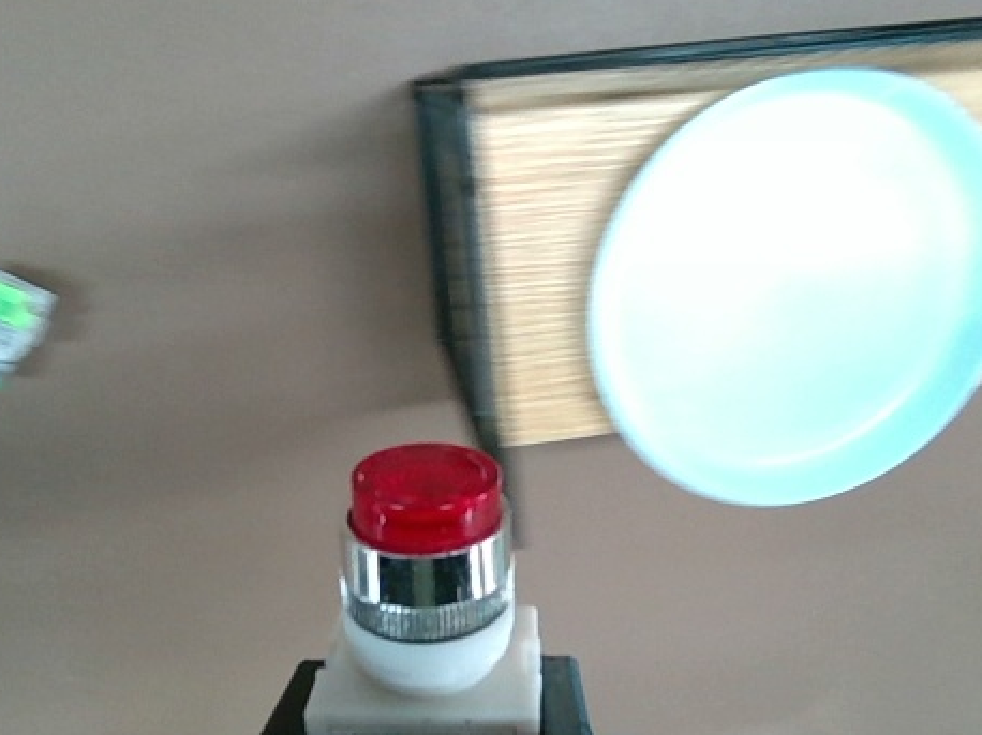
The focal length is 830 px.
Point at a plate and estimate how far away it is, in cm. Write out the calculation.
Position in the image: (809, 264)
Opposite edges: (804, 73), (804, 500)
Apparent size = 500 − 73 = 427 px
True size ≈ 18.4 cm
Distance = focal length × true size / apparent size = 830 × 18.4 / 427 = 35.8 cm
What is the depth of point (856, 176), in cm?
34.3
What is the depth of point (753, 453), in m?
0.376
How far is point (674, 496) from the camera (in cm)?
57.3
